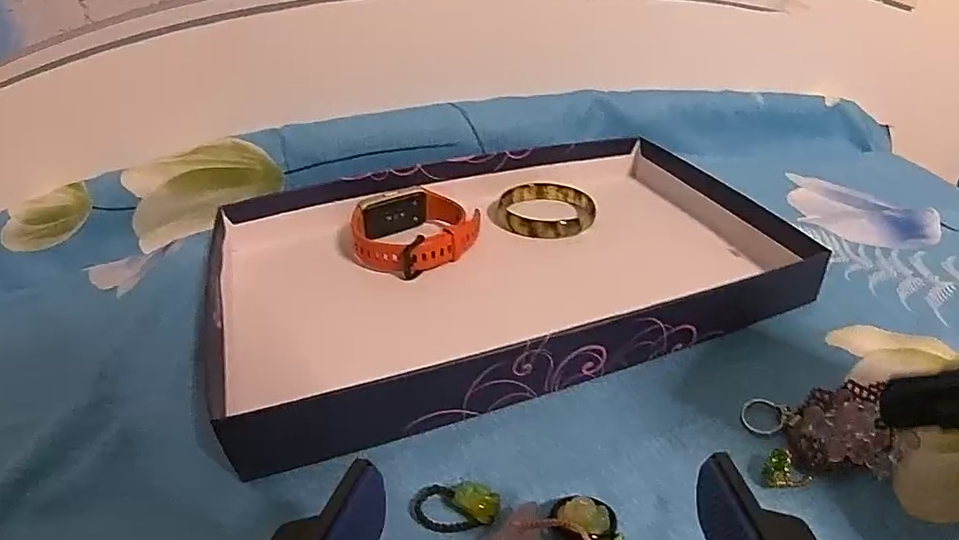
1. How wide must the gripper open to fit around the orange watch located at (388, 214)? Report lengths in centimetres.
7.0 cm.
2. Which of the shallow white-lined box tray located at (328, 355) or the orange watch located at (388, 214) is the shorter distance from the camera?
The shallow white-lined box tray.
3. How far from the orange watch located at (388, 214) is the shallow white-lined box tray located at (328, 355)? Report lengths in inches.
4.3 in.
